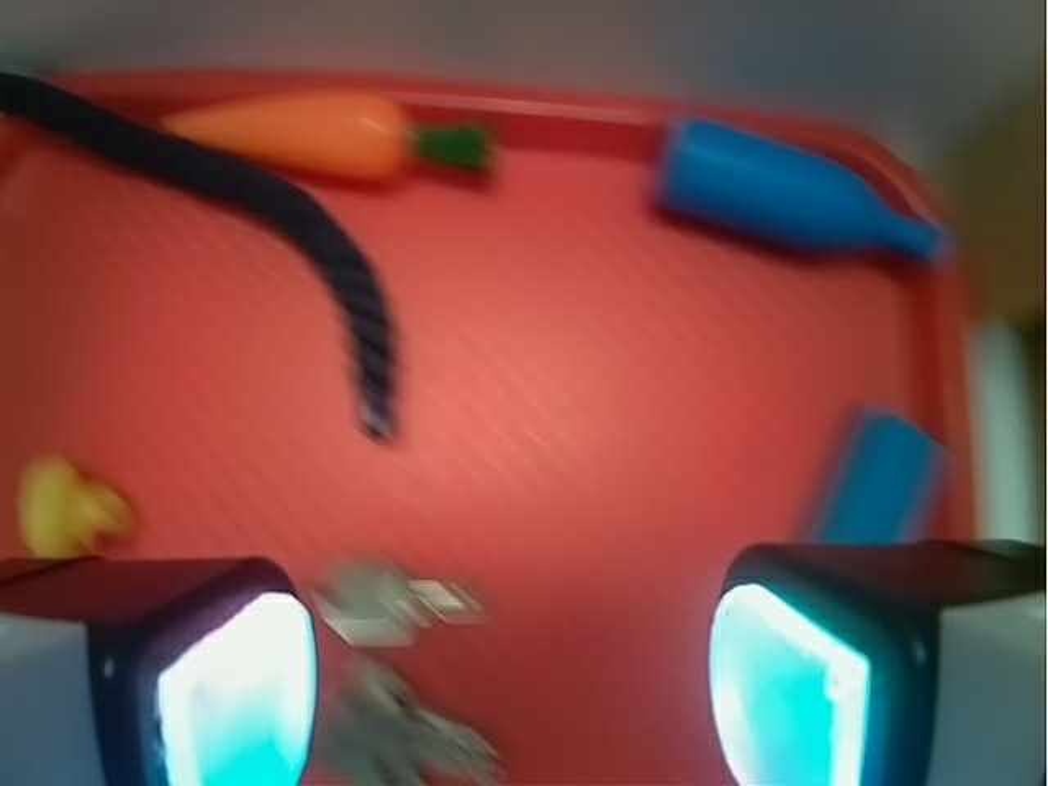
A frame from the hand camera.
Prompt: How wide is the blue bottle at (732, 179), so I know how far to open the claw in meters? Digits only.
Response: 0.035

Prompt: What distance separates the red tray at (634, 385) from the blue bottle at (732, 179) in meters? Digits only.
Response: 0.085

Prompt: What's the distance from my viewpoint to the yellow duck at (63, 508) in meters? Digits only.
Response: 0.175

